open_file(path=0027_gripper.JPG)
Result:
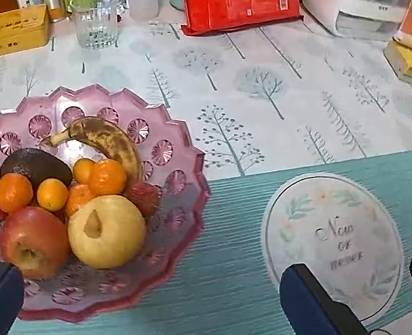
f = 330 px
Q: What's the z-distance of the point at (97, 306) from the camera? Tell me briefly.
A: The point at (97, 306) lies at roughly 23.3cm from the camera.
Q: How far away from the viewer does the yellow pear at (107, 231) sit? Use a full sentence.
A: By my estimate, the yellow pear at (107, 231) is 27.2cm from the camera.
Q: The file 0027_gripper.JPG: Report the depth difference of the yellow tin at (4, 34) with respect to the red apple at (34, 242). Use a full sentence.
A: The additional distance from the camera to the yellow tin at (4, 34), beyond the red apple at (34, 242), is 24.6cm.
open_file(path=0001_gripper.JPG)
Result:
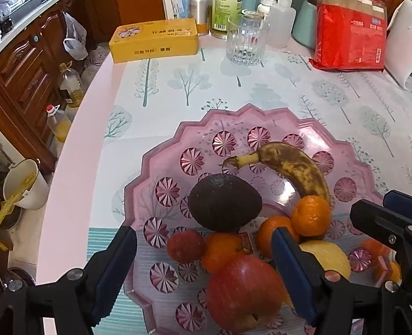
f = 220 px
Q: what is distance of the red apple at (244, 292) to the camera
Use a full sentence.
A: From the viewpoint of this photo, the red apple at (244, 292) is 14.2cm away.
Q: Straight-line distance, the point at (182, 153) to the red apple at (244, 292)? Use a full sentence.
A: From the point at (182, 153) to the red apple at (244, 292) it is 14.8cm.
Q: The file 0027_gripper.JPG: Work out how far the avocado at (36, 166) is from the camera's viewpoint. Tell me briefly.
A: The avocado at (36, 166) appears at a camera distance of 31.7cm.
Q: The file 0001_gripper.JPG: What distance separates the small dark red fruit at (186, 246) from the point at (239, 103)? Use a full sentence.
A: The straight-line distance between the small dark red fruit at (186, 246) and the point at (239, 103) is 25.2cm.
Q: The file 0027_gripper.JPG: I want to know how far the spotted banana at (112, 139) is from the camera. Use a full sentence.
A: The photo places the spotted banana at (112, 139) at a depth of 35.4cm.
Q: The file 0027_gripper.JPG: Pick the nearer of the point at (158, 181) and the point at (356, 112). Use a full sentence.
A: Of the point at (158, 181) and the point at (356, 112), the one in front from the camera's view is the point at (158, 181).
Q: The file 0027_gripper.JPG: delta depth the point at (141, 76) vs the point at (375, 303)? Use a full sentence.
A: From the viewpoint, the point at (141, 76) is farther than the point at (375, 303) by approximately 17.9cm.
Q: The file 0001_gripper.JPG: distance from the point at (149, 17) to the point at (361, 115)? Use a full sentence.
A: A string stretched from the point at (149, 17) to the point at (361, 115) would measure 56.1cm.
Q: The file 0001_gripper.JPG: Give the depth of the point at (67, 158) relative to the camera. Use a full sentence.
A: The photo places the point at (67, 158) at a depth of 28.8cm.
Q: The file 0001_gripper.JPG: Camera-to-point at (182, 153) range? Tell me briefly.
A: From the lens, the point at (182, 153) is about 23.4cm away.
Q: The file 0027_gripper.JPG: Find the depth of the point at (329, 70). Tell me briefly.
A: The scene depth at the point at (329, 70) is 59.8cm.
